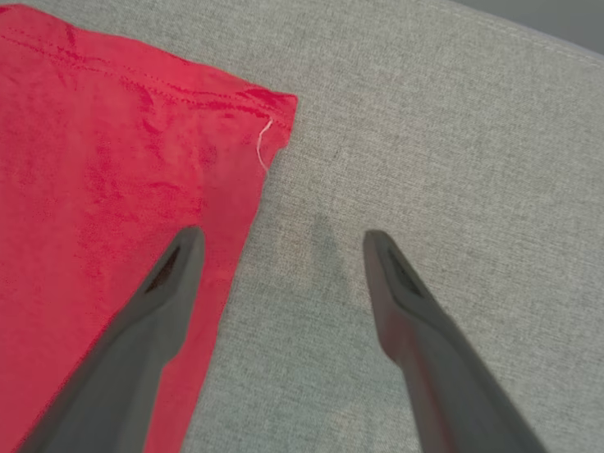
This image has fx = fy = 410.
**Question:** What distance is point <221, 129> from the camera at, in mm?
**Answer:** Maybe 163 mm.

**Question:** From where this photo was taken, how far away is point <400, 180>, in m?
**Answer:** Depth: 0.188 m.

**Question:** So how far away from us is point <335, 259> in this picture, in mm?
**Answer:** The camera is 183 mm from point <335, 259>.

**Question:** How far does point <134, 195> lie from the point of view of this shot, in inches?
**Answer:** The depth is 6.3 in.

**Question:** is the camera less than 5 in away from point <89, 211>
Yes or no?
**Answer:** no

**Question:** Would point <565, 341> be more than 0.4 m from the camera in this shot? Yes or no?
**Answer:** no

